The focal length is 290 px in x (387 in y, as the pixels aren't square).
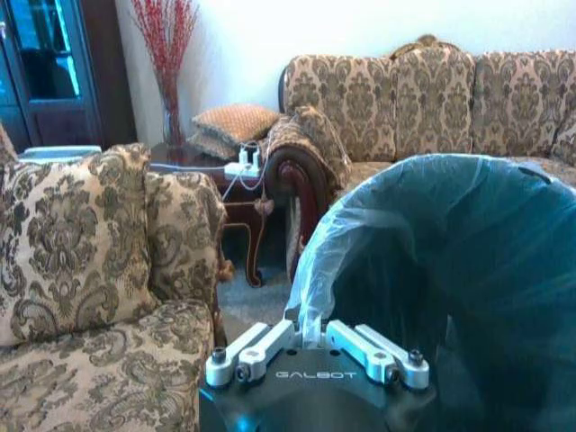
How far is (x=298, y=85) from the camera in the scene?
1853mm

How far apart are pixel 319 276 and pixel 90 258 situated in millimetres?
813

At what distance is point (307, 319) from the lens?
0.166 m

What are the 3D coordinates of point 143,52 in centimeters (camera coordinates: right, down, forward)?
(-106.4, -87.6, 205.6)

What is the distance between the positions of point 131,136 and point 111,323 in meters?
1.642

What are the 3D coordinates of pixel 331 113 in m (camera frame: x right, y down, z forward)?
(0.247, -0.497, 1.868)

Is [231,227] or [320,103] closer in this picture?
[231,227]

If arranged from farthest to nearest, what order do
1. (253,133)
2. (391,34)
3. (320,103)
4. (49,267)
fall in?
(391,34) → (320,103) → (253,133) → (49,267)

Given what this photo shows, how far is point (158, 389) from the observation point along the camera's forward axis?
625 millimetres

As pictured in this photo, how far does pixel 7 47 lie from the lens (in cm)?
164.4

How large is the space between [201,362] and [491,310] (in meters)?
0.643

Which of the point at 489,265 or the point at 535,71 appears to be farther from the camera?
the point at 535,71

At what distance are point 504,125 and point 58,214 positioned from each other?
235.8cm

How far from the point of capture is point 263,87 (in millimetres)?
2131

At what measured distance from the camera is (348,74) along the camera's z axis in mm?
1862

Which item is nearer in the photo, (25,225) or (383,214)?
(383,214)

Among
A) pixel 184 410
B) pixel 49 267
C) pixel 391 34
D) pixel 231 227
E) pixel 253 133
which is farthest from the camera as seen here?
pixel 391 34

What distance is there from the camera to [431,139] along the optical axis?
75.22 inches

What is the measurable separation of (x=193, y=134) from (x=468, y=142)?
1.815m

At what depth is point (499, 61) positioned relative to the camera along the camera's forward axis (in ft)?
6.169

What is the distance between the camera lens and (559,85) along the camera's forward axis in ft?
6.156

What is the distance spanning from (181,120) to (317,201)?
4.277 ft

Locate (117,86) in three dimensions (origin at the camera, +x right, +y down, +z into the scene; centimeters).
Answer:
(-119.3, -66.2, 196.2)
